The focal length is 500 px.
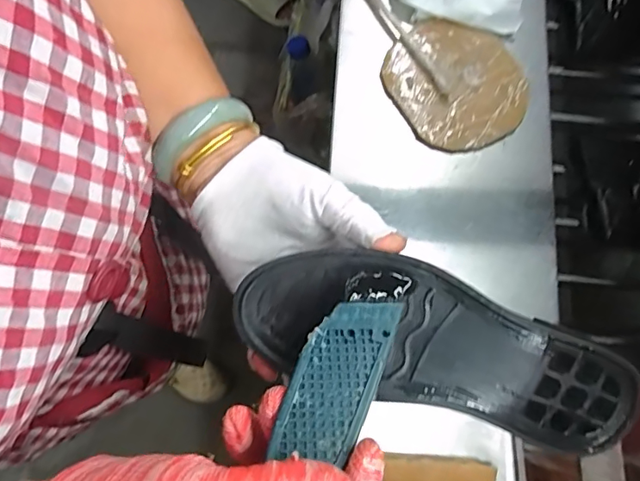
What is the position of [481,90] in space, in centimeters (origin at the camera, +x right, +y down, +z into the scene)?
(18.0, -16.6, 55.5)

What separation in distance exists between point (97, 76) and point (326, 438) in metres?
0.187

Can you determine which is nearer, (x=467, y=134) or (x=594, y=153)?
(x=467, y=134)

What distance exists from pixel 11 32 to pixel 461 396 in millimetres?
254

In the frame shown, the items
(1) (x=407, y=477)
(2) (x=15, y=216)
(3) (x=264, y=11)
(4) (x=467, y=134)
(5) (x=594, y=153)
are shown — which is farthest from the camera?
(3) (x=264, y=11)

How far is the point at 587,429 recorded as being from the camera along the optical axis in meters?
0.259

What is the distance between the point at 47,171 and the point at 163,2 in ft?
0.524

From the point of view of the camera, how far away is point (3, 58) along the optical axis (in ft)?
0.616

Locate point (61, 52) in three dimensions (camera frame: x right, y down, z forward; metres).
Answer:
(-0.106, -0.077, 0.207)

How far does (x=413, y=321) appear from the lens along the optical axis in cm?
25.8

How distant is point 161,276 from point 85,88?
208 mm

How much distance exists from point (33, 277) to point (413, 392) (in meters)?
0.188

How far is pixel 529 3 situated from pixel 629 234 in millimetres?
316

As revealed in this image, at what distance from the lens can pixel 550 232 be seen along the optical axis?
553mm

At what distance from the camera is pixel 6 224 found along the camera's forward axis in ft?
0.668

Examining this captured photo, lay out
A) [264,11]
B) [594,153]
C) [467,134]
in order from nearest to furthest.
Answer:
[467,134], [594,153], [264,11]

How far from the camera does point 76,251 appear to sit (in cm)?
23.1

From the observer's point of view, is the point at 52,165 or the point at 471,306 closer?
the point at 52,165

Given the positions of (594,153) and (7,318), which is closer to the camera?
(7,318)

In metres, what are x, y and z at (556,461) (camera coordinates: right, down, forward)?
(0.192, 0.180, 0.405)

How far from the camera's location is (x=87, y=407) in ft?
1.238

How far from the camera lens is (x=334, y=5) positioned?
3.298ft

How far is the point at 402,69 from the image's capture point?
55.2 cm
